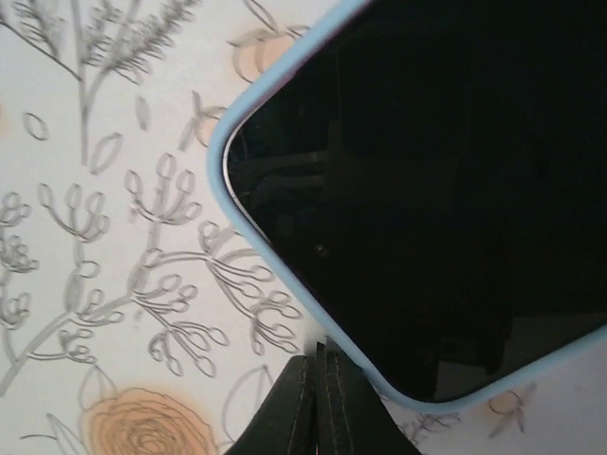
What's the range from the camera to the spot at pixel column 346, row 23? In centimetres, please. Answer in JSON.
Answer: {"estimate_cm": 7.5}
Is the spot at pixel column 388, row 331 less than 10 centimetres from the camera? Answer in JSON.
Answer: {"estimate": true}
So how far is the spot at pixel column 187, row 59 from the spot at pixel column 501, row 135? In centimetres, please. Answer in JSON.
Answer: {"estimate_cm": 6.3}
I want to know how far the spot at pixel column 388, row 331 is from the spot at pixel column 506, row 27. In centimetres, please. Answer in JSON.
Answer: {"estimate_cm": 6.2}
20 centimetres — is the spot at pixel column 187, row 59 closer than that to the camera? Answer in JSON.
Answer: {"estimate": true}
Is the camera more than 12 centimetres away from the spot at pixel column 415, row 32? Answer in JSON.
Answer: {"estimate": false}
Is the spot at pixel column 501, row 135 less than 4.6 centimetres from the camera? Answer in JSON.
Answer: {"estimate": false}
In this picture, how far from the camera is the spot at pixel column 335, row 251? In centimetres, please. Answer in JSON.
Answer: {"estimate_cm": 8.4}
